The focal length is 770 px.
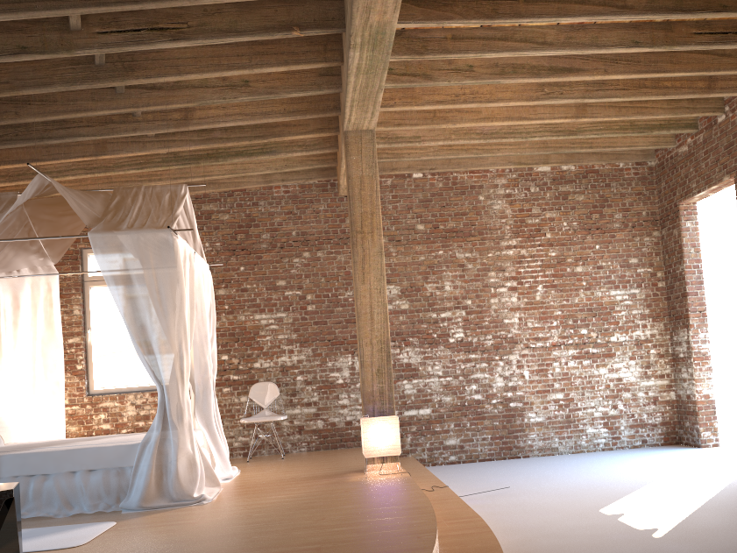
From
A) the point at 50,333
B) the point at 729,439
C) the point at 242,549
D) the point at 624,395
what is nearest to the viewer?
the point at 242,549

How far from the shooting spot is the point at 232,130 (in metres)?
7.99

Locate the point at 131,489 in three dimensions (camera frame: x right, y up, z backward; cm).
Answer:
(-176, -158, -572)

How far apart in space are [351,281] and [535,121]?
118 inches

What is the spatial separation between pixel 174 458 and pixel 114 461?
0.49 m

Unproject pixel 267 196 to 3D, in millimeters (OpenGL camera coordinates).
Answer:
(-1251, 983, -9769)

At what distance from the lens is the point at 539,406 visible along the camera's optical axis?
9.60 meters

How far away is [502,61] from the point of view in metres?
7.01

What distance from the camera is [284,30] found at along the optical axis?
5699 mm

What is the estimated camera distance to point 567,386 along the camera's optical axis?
9655 millimetres

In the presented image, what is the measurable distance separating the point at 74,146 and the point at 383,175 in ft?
12.1

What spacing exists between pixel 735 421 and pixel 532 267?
29.5 feet

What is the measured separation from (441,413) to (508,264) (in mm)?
2075

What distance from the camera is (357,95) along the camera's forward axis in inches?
251

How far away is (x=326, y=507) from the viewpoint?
5.09 metres

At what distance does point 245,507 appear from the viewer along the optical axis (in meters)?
5.38

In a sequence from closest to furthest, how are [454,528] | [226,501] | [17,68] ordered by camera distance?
[454,528] → [226,501] → [17,68]

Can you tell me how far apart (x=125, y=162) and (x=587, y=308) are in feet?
19.0

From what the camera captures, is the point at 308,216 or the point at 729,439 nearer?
the point at 308,216

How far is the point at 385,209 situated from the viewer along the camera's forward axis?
32.2 feet

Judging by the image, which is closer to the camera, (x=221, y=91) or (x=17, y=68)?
(x=17, y=68)

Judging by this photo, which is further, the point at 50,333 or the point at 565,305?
the point at 565,305

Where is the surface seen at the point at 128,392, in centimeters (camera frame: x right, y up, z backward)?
(-291, -141, -945)
